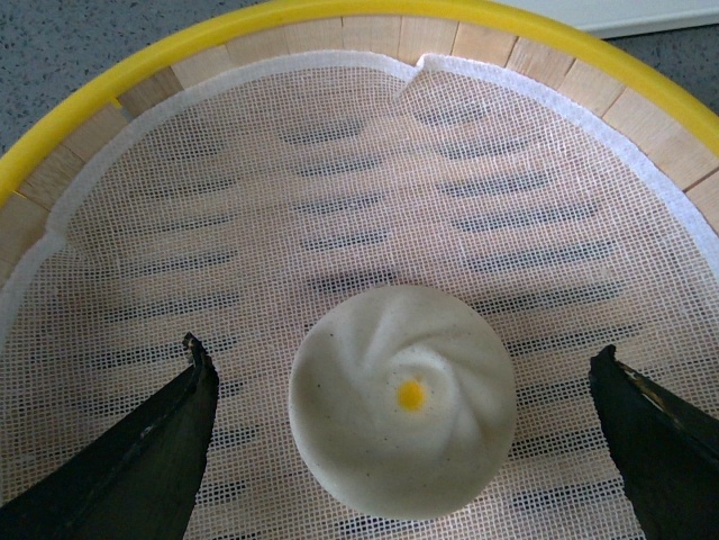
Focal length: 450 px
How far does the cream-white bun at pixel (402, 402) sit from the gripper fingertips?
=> about 0.011 m
